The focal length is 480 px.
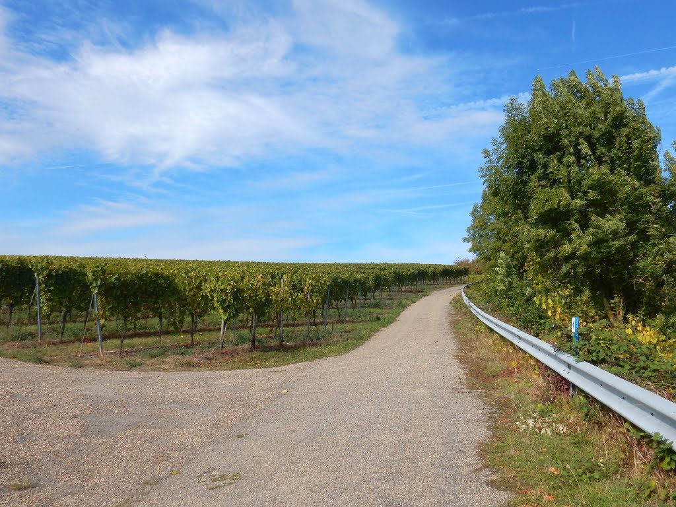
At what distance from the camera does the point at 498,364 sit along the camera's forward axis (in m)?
9.93

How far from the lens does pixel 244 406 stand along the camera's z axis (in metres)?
7.71

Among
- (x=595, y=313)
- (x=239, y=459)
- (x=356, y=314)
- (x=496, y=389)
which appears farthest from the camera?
(x=356, y=314)

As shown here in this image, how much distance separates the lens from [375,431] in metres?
5.84

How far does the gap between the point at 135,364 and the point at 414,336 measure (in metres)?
9.26

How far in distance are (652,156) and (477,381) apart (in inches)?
286

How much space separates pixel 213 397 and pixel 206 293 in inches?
304

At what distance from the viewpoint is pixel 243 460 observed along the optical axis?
17.0 ft

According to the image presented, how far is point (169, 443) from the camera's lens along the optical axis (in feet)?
19.4

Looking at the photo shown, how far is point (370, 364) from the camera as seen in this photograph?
11.2 meters

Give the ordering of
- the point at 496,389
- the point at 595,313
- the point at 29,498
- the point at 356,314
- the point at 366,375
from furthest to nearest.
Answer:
the point at 356,314 > the point at 595,313 > the point at 366,375 > the point at 496,389 > the point at 29,498

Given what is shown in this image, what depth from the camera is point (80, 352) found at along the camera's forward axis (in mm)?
14625

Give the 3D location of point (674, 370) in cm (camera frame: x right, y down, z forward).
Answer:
(314, 109, 448)

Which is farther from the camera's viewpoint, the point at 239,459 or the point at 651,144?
the point at 651,144

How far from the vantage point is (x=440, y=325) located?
20.7 meters

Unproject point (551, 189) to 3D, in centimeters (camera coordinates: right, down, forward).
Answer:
(541, -163, 1216)

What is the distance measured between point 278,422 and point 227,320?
900 centimetres

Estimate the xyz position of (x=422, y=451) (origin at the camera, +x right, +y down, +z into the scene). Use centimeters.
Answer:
(88, 207, 504)

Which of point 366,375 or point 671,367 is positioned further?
point 366,375

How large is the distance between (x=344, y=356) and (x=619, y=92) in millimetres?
9658

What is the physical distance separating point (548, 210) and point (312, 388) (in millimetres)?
7045

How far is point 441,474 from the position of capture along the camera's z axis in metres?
4.39
